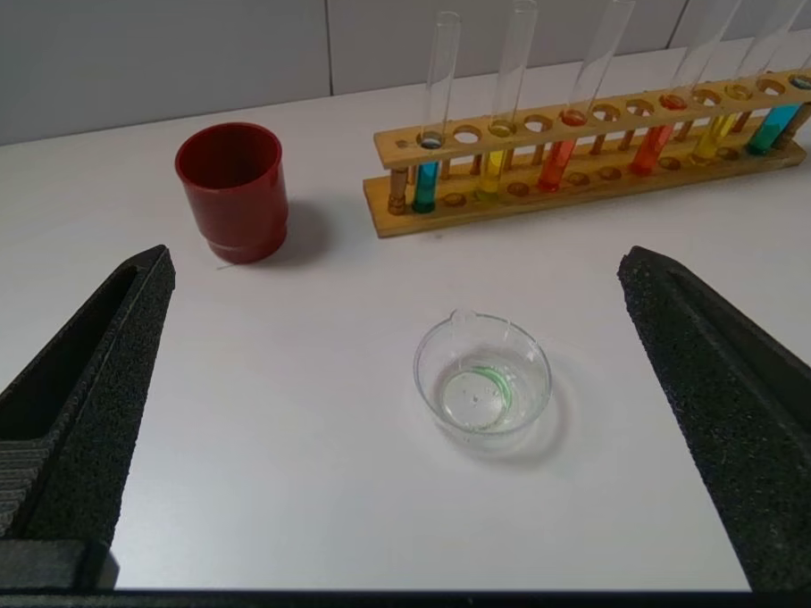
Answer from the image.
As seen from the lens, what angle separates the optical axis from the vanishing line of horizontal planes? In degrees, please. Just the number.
55

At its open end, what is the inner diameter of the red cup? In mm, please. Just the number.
72

